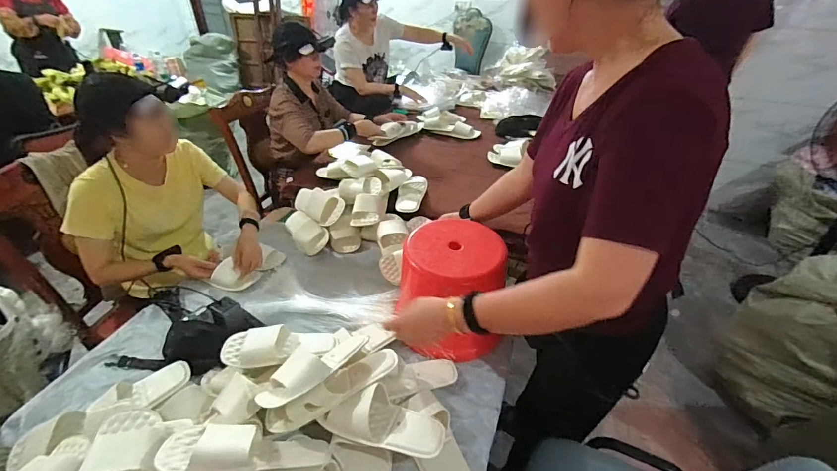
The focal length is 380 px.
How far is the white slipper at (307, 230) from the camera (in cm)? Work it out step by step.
Edge pixels: (286, 219), (324, 247)
Actual span across the line of sight: about 16.3 cm
Span in pixels = sqrt((324 - 286)^2 + (247 - 219)^2) = 47 px
Depth = focal length * actual span / span in pixels = 380 * 16.3 / 47 = 131.8 cm
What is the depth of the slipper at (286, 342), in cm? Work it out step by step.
Edge pixels: (219, 355), (340, 336)
Actual span across the line of sight: about 26.2 cm
Span in pixels = sqrt((340 - 219)^2 + (355 - 336)^2) = 122 px
Depth = focal length * actual span / span in pixels = 380 * 26.2 / 122 = 81.6 cm
